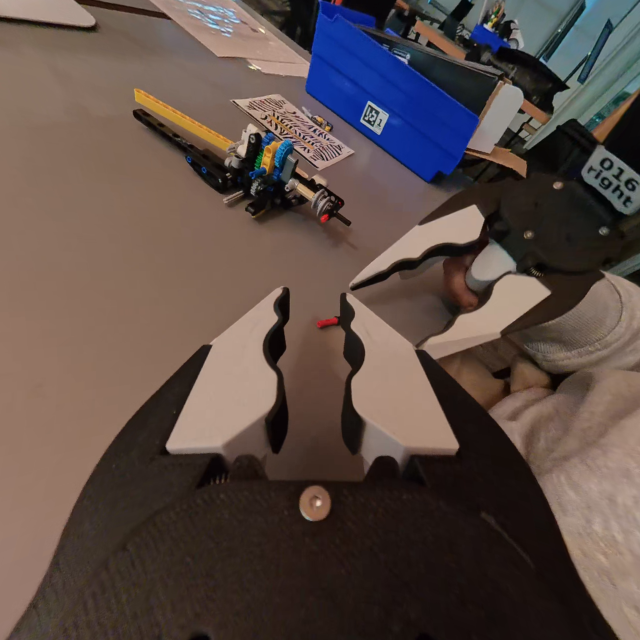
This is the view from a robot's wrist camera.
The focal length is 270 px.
Of the part-built model near (263, 166) and the spot at pixel (507, 382), the more distant from the viewpoint is the spot at pixel (507, 382).
The blue bin near (391, 104) and the spot at pixel (378, 343) differ in depth, and the closer of them is the spot at pixel (378, 343).
Out of the spot at pixel (560, 413) and the striped sticker sheet near (294, 130), the one further from the camera is the striped sticker sheet near (294, 130).
The distance between the lens and the spot at pixel (490, 125) is four hundred six millimetres.
